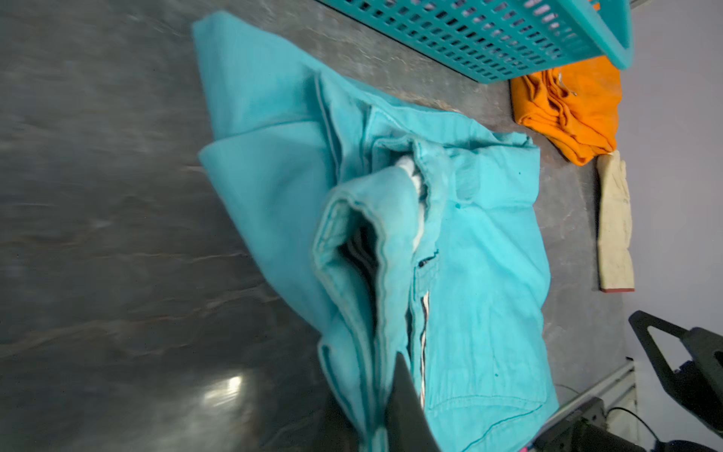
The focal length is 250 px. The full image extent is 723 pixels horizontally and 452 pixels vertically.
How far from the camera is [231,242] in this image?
131 millimetres

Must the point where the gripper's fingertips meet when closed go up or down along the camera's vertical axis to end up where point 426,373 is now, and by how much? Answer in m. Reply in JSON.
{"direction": "down", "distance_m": 0.033}

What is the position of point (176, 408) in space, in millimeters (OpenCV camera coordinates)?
(-85, 79, 115)

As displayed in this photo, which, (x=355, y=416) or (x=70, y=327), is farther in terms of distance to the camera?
(x=70, y=327)

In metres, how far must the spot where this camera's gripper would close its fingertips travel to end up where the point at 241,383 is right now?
0.076

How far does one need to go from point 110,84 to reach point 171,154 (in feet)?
0.110

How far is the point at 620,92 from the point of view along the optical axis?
40.7 centimetres

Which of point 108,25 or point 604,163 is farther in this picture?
point 604,163

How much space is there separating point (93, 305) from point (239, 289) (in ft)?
0.176

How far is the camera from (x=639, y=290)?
0.500 meters

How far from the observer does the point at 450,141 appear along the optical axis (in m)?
0.190

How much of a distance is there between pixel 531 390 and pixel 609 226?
41.0 cm

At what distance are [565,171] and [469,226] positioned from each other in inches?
12.05

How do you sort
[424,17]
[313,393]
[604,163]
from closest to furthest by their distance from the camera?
1. [313,393]
2. [424,17]
3. [604,163]

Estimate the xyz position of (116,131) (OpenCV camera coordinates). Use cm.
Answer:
(-10.6, -3.7, 10.9)

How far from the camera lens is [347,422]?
2.39 inches

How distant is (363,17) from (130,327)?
0.216 m

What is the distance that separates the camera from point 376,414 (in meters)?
0.064

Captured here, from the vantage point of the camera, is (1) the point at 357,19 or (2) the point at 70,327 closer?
(2) the point at 70,327

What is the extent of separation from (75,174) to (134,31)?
65mm

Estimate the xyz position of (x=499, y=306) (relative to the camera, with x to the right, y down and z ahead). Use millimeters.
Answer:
(107, 61, 197)

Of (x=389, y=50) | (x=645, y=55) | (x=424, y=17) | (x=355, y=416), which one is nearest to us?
(x=355, y=416)

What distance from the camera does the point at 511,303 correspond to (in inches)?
8.03

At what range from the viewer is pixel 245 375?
0.430 feet

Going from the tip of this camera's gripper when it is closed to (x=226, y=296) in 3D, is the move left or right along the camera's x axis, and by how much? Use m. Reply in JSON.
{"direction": "left", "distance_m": 0.069}

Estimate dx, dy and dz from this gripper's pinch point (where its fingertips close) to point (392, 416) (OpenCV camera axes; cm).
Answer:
(0.6, -1.2, -4.1)

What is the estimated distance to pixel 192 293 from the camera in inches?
4.76
